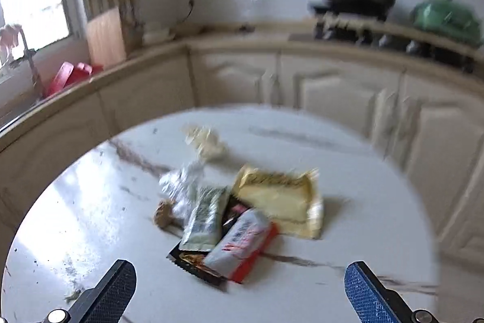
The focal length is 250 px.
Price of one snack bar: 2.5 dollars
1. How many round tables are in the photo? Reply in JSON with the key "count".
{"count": 1}
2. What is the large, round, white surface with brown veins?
A marble-look tabletop
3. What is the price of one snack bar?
2.5 dollars
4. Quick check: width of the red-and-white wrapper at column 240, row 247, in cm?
3.5 cm
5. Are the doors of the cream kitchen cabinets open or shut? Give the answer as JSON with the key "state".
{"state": "shut"}
